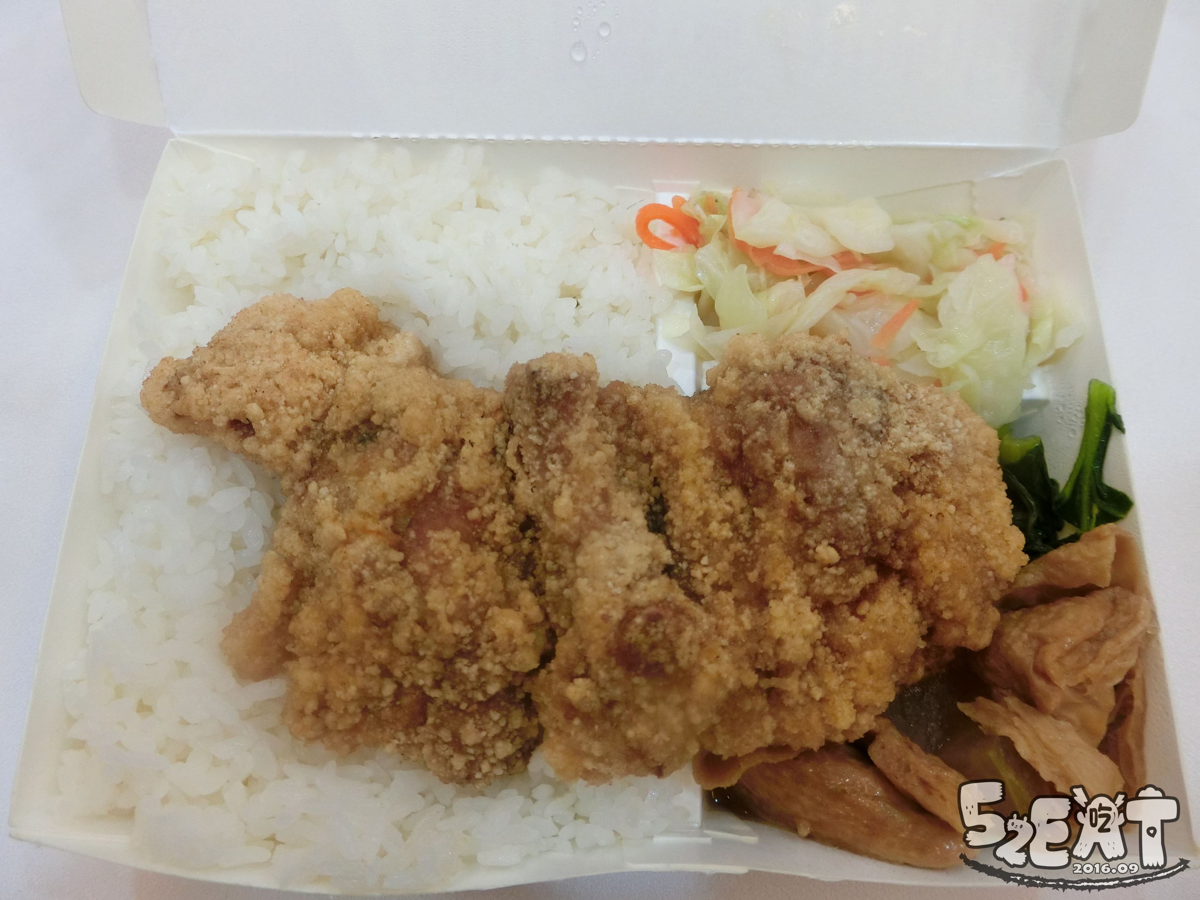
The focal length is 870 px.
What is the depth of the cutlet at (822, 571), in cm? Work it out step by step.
Edge pixels: (751, 334), (854, 739)
Physical size ≈ 8.2 cm
Apparent size = √((854 - 751)² + (739 - 334)²) = 418 px
Distance = focal length · physical size / apparent size = 870 · 8.2 / 418 = 17.1 cm
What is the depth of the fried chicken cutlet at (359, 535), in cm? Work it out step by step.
Edge pixels: (287, 294), (445, 779)
Physical size ≈ 10.2 cm
Apparent size = √((445 - 287)² + (779 - 294)²) = 510 px
Distance = focal length · physical size / apparent size = 870 · 10.2 / 510 = 17.4 cm
